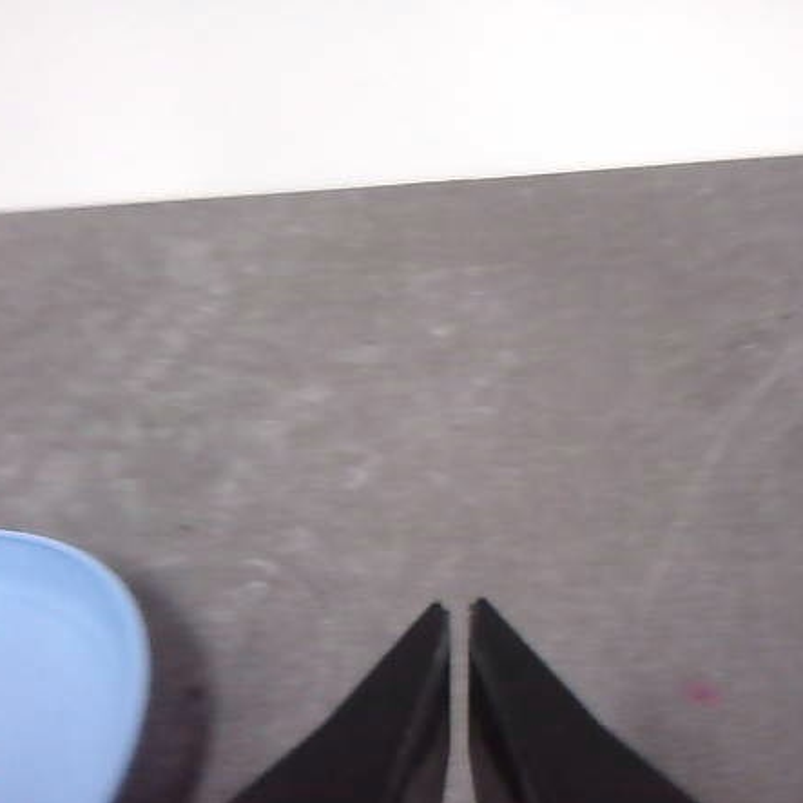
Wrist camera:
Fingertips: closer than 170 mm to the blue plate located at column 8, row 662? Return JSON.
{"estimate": false}
